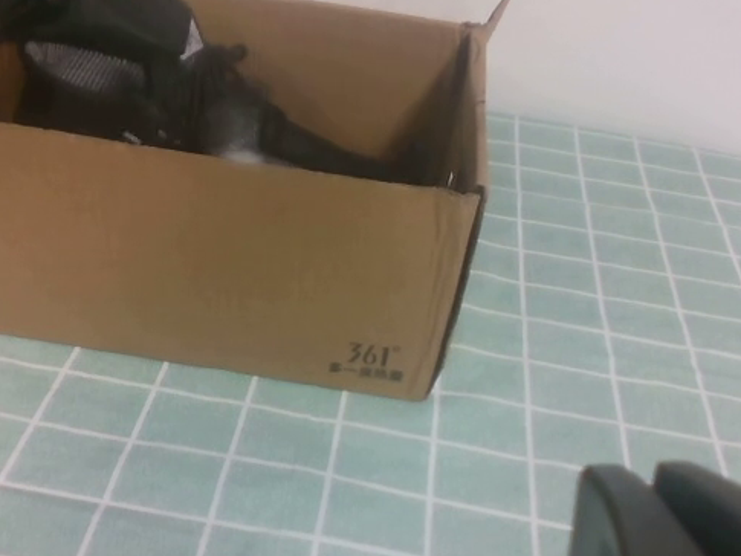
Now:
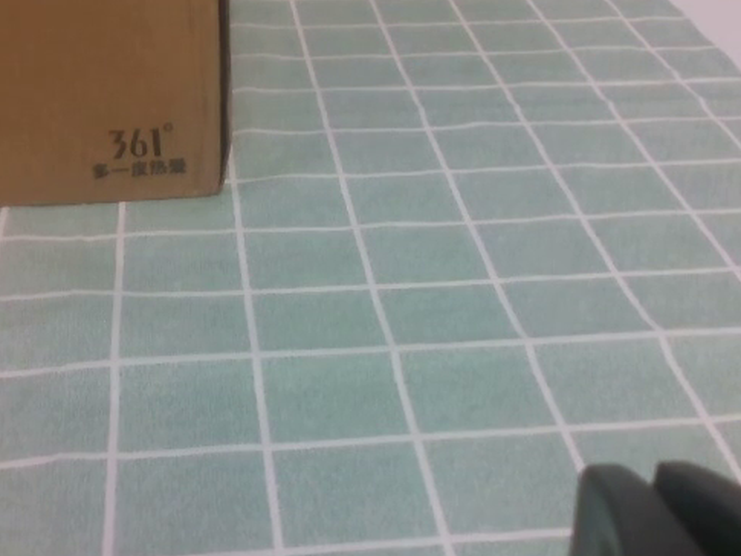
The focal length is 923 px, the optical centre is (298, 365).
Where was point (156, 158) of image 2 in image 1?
[381, 367]
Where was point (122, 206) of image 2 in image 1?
[345, 395]
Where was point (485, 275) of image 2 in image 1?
hidden
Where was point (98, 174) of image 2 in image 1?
[333, 369]
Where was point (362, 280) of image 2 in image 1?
[527, 512]
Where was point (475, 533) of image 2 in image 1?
out of view
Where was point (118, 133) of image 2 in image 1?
[356, 345]
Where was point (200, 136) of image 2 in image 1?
[421, 360]
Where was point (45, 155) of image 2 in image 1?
[298, 349]
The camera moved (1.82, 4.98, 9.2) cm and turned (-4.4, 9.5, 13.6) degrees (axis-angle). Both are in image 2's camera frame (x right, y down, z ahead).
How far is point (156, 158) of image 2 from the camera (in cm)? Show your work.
In image 1: (381, 367)
Lens distortion: small
With the camera's turn undone = (381, 367) rotated by (4.4, -9.5, -13.6) degrees = (219, 295)
Disparity in y = 295 − 158 = 137 px
Pixels from centre = 295 − 365 = -70 px
Depth = (focal length × move down − pixels from centre × move ahead) ÷ disparity = (923 × 4.98 − (-70) × 9.2) ÷ 137 = (4596.54 − (-644)) ÷ 137 = 5240.54 ÷ 137 = 38.3 cm
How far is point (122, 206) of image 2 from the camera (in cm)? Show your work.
In image 1: (345, 395)
Lens distortion: small
With the camera's turn undone = (345, 395) rotated by (4.4, -9.5, -13.6) degrees = (190, 331)
Disparity in y = 331 − 206 = 125 px
Pixels from centre = 331 − 365 = -34 px
Depth = (focal length × move down − pixels from centre × move ahead) ÷ disparity = (923 × 4.98 − (-34) × 9.2) ÷ 125 = (4596.54 − (-312.8)) ÷ 125 = 4909.34 ÷ 125 = 39.3 cm
